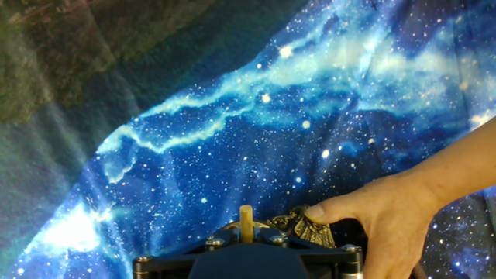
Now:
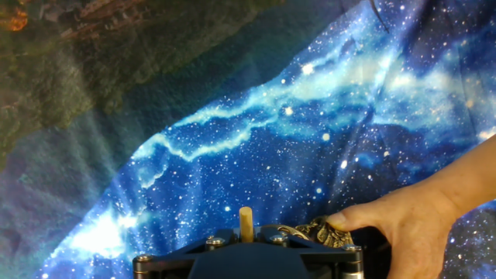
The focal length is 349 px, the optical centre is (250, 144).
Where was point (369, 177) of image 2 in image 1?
[352, 165]
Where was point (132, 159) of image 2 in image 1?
[97, 153]
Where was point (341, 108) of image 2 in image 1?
[322, 94]
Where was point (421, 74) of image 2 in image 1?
[412, 55]
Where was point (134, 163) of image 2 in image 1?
[99, 158]
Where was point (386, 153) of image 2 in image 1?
[371, 141]
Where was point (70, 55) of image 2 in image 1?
[21, 43]
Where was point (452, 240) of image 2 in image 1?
[434, 226]
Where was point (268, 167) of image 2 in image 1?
[245, 158]
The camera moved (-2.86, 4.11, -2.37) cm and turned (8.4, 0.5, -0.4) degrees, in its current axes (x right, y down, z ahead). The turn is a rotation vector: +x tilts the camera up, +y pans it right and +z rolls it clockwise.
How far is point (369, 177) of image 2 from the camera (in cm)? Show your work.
In image 1: (352, 165)
Lens distortion: small
Without the rotation = (352, 165) rotated by (-8.4, -0.5, 0.4) degrees = (350, 218)
Disparity in y = 218 - 177 = 41 px
Pixels from centre = 218 - 144 = 74 px
Depth = (focal length · move down - pixels from centre · move ahead) / disparity = (349 · 4.11 - 74 · (-2.37)) / 41 = (1434.39 - (-175.38)) / 41 = 1609.77 / 41 = 39.3 cm
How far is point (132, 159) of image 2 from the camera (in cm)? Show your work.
In image 1: (97, 153)
Lens distortion: small
Without the rotation = (97, 153) rotated by (-8.4, -0.5, 0.4) degrees = (91, 204)
Disparity in y = 204 - 159 = 45 px
Pixels from centre = 204 - 144 = 60 px
Depth = (focal length · move down - pixels from centre · move ahead) / disparity = (349 · 4.11 - 60 · (-2.37)) / 45 = (1434.39 - (-142.2)) / 45 = 1576.59 / 45 = 35.0 cm
